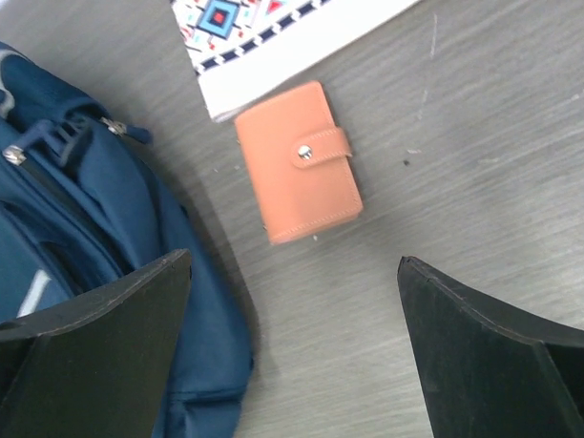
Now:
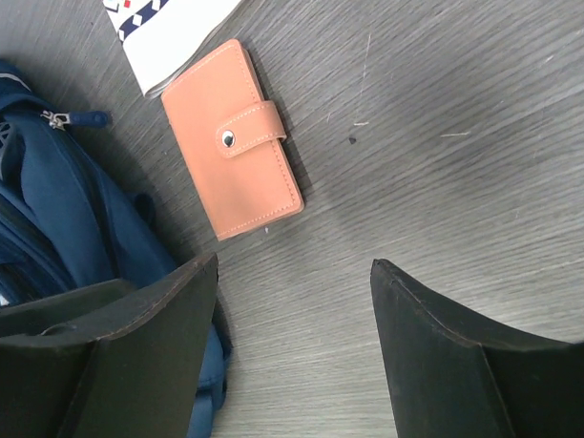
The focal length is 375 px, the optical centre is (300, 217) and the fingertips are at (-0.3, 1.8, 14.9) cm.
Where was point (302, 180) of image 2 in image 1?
[360, 192]
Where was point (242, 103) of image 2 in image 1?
[318, 127]
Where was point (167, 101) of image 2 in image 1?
[241, 122]
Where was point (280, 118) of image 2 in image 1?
[347, 142]
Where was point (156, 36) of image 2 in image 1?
[236, 75]
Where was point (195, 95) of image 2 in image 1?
[273, 118]
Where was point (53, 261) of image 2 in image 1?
[102, 244]
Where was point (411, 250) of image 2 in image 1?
[451, 248]
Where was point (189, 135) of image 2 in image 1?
[262, 148]
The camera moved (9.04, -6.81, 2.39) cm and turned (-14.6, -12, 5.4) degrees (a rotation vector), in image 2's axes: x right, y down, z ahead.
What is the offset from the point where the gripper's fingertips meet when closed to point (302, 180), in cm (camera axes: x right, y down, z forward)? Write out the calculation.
Match in image 1: (360, 192)
Lens distortion: small
With the camera's turn undone = (360, 192) rotated by (14.6, 12, -5.4) degrees = (443, 77)
Disparity in x = 443 - 302 = 141 px
Pixels from centre = 443 - 300 = 143 px
Depth = (focal length · move right - pixels from centre · move ahead) / disparity = (375 · 9.04 - 143 · 2.39) / 141 = (3390 - 341.77) / 141 = 3048.23 / 141 = 21.6 cm
Right of the camera = (x - centre x) · depth / focal length = (302 - 300) · 21.6 / 375 = 0.1 cm
Down from the camera = (y - centre y) · depth / focal length = (180 - 217) · 21.6 / 375 = -2.1 cm
From the fingertips = (right, down, depth) - fingertips = (0.1, -2.1, 21.6) - (-0.3, 1.8, 14.9) = (0.4, -3.9, 6.7) cm
Between the fingers? no
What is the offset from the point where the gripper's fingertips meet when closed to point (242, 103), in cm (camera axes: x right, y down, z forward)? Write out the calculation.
Match in image 1: (318, 127)
Lens distortion: small
With the camera's turn undone = (318, 127) rotated by (14.6, 12, -5.4) degrees = (390, 6)
Disparity in x = 390 - 242 = 148 px
Pixels from centre = 390 - 300 = 90 px
Depth = (focal length · move right - pixels from centre · move ahead) / disparity = (375 · 9.04 - 90 · 2.39) / 148 = (3390 - 215.1) / 148 = 3174.9 / 148 = 21.5 cm
Right of the camera = (x - centre x) · depth / focal length = (242 - 300) · 21.5 / 375 = -3.3 cm
Down from the camera = (y - centre y) · depth / focal length = (103 - 217) · 21.5 / 375 = -6.5 cm
From the fingertips = (right, down, depth) - fingertips = (-3.3, -6.5, 21.5) - (-0.3, 1.8, 14.9) = (-3.0, -8.3, 6.6) cm
Between the fingers? no
